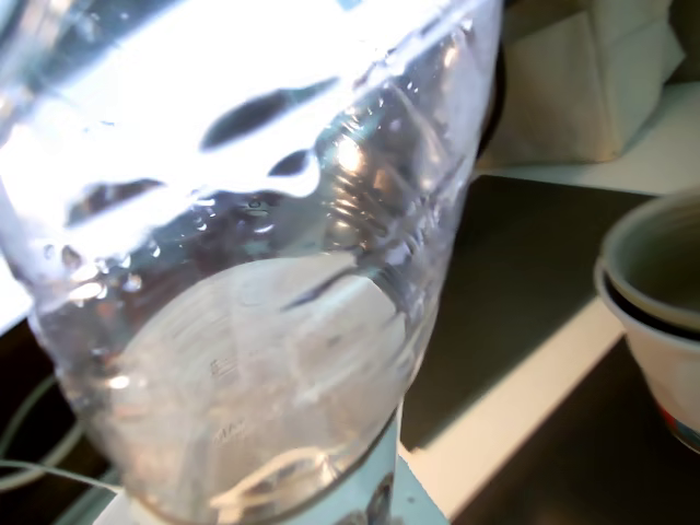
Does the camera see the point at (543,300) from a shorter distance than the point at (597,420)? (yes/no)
no
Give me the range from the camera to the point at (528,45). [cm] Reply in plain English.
The distance from the camera to the point at (528,45) is 29.9 cm.
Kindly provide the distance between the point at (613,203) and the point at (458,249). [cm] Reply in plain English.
The actual distance between the point at (613,203) and the point at (458,249) is close to 11.0 cm.
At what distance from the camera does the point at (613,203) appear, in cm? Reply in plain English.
The point at (613,203) appears at a camera distance of 28.5 cm.
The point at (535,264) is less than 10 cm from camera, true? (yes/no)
no
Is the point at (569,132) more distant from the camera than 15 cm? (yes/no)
yes
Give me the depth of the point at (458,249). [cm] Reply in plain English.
From the viewpoint of this photo, the point at (458,249) is 35.0 cm away.
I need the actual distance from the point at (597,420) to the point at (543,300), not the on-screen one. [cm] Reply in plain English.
A string stretched from the point at (597,420) to the point at (543,300) would measure 8.7 cm.
